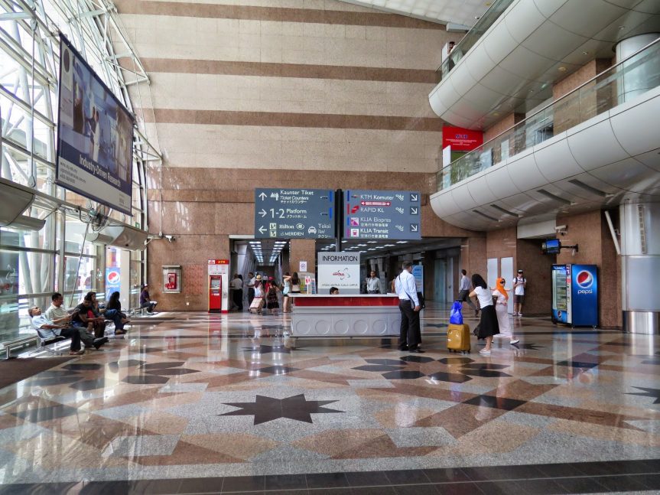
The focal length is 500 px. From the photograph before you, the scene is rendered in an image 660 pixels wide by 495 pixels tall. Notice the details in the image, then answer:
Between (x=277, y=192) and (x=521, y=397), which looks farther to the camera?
(x=277, y=192)

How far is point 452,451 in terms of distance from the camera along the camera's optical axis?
4410 millimetres

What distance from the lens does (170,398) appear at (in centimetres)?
632

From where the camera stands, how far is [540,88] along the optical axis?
18172mm

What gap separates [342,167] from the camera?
74.2ft

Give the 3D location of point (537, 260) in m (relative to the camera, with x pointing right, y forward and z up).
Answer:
(8.56, 20.64, -0.54)

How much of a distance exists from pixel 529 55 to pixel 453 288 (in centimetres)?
1463

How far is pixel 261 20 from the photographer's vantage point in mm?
22609

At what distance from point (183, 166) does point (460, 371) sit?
677 inches

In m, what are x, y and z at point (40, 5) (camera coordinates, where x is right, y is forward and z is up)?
(-6.91, 11.91, 5.76)

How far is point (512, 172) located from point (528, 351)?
7056mm

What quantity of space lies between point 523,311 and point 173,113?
1718 cm

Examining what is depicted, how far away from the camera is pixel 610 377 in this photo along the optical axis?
7629mm

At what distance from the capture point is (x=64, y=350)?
10539mm

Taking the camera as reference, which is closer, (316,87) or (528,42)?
(528,42)

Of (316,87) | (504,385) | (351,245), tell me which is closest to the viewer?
(504,385)

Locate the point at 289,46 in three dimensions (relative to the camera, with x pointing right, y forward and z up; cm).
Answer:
(-185, 2275, 916)

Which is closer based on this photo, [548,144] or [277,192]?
[548,144]

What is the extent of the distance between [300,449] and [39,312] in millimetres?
8057

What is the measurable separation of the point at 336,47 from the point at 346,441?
21.3 metres

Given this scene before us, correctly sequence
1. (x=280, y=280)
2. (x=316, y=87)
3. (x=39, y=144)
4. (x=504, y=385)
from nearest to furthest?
1. (x=504, y=385)
2. (x=39, y=144)
3. (x=316, y=87)
4. (x=280, y=280)

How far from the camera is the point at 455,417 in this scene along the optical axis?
544cm

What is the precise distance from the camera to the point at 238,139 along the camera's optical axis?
22.2 metres
